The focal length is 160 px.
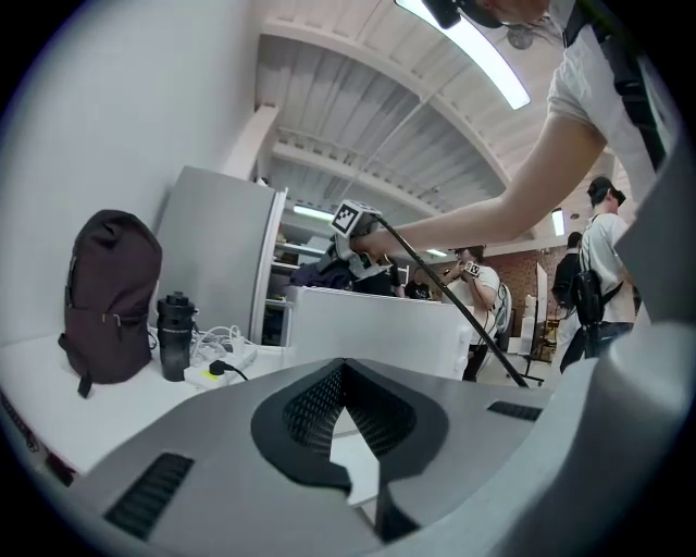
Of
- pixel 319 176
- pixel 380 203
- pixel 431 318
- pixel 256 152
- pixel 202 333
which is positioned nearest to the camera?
pixel 431 318

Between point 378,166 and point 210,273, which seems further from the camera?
point 378,166

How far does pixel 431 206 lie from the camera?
296.2 centimetres

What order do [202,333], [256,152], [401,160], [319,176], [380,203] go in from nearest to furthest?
[202,333] < [256,152] < [401,160] < [319,176] < [380,203]

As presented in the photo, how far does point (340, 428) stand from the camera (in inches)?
9.03

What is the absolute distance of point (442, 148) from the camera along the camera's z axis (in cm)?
162.9

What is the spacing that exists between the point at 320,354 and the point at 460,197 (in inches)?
138.33

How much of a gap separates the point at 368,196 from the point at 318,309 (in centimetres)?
328.4

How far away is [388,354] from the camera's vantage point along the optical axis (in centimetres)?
26.5

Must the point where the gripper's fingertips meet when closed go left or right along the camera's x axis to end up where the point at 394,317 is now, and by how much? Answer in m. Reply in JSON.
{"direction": "right", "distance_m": 0.074}

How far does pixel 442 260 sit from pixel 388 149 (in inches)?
142.15

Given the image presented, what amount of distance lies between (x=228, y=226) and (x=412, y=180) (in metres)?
2.739

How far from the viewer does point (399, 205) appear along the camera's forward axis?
3.181 m

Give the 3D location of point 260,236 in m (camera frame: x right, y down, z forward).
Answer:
(-0.412, -0.192, 0.726)

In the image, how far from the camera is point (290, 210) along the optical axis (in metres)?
3.518

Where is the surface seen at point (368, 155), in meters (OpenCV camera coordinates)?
(0.311, -1.721, 2.001)

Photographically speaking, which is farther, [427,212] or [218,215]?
[427,212]

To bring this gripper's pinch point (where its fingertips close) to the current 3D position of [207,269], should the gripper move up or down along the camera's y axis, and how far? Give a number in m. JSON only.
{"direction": "up", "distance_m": 0.085}

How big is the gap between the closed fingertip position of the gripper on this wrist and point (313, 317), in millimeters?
120

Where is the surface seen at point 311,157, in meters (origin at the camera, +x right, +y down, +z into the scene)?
(-0.491, -1.701, 2.010)

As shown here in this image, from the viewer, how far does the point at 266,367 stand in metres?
0.446

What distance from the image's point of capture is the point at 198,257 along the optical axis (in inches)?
22.46

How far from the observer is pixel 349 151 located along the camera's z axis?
6.497 feet

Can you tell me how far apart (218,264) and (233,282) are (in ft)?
0.341

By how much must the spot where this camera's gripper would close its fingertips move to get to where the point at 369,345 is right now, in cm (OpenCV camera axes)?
(2.9, 5.7, 14.0)

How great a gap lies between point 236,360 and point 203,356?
0.292 feet

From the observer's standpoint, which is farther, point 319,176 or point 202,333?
point 319,176
